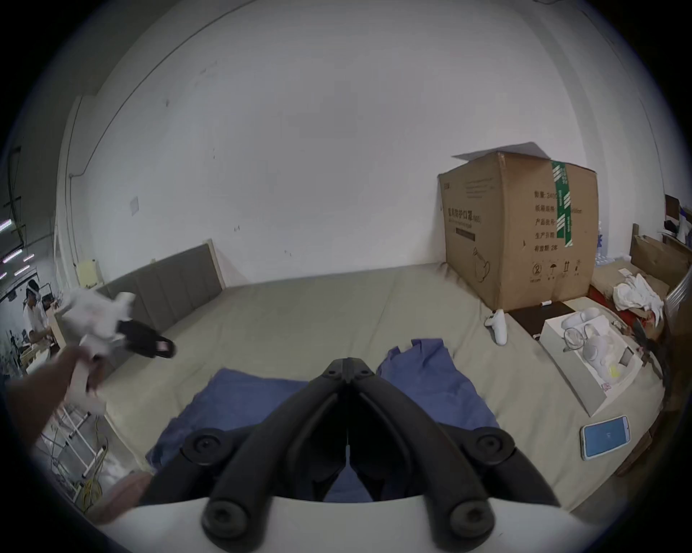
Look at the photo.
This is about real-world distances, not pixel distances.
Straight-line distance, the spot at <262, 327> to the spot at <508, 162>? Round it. 96 cm
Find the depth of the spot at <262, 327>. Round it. 71 cm
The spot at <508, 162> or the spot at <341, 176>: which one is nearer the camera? The spot at <508, 162>
